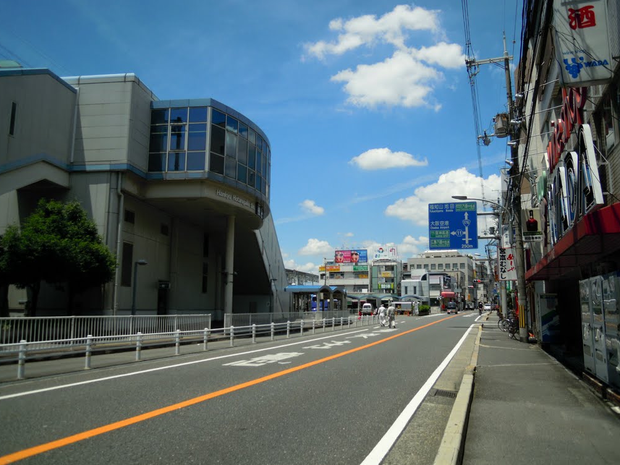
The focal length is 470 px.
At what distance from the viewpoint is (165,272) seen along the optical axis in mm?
30627

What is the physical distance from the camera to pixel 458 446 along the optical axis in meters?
4.96

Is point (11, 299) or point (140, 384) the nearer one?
point (140, 384)

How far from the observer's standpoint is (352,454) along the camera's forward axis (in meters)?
5.10

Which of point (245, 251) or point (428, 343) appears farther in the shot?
point (245, 251)

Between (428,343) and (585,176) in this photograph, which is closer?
(585,176)

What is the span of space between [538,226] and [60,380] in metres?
18.8

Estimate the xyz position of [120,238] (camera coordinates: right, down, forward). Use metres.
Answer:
(-9.98, 0.34, 24.77)

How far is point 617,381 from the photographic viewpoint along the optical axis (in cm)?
754

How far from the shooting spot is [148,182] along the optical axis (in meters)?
27.1

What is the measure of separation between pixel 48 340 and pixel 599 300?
13.3 meters

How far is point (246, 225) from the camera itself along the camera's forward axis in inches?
1338

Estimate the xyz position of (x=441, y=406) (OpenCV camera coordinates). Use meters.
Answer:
(2.13, 2.82, 7.63)

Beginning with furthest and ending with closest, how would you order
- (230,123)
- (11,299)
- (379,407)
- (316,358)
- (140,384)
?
(230,123), (11,299), (316,358), (140,384), (379,407)

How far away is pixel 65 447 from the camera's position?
510 centimetres

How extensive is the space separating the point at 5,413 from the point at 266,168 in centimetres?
2710

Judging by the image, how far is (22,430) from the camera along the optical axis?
230 inches

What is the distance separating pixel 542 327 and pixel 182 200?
19804 mm

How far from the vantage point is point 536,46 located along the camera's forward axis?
513 inches

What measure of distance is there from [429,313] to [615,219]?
75276 mm

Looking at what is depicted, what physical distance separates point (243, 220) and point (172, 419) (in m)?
26.5

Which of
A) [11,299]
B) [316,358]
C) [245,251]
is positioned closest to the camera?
[316,358]

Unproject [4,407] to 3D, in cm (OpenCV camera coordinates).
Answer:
(-468, 267, 718)
